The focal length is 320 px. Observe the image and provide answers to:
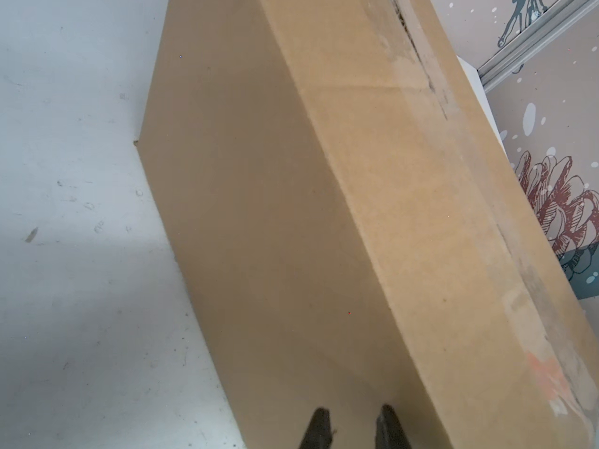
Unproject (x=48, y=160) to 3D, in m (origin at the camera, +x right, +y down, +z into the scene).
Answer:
(-0.143, -0.034, 0.216)

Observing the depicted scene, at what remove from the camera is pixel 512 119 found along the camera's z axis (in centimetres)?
66.0

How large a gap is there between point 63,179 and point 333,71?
0.18m

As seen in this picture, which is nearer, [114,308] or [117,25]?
[114,308]

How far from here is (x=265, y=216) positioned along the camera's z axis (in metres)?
0.13

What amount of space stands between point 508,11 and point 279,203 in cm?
75.4

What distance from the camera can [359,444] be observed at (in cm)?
10.6

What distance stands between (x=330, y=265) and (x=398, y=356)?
33mm

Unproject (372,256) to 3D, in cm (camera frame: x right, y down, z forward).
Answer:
(2.1, 0.8, 8.7)

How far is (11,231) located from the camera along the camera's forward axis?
195 mm

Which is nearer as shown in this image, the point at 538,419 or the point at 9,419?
the point at 538,419

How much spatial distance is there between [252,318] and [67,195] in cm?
13.8

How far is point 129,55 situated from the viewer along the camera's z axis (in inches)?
10.54

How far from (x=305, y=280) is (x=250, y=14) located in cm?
8.3

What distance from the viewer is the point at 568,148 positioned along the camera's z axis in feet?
1.81

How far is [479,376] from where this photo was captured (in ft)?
0.29

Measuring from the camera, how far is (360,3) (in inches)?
5.06

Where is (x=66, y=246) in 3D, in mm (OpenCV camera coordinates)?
(-127, 12, 202)

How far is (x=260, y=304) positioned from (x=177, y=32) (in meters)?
0.12

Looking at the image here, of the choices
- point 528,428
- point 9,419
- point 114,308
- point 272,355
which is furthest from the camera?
point 114,308

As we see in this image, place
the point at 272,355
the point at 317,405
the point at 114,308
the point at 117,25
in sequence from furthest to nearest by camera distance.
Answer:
the point at 117,25
the point at 114,308
the point at 272,355
the point at 317,405

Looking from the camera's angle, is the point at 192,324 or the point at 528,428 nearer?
the point at 528,428

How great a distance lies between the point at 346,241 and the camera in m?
0.09
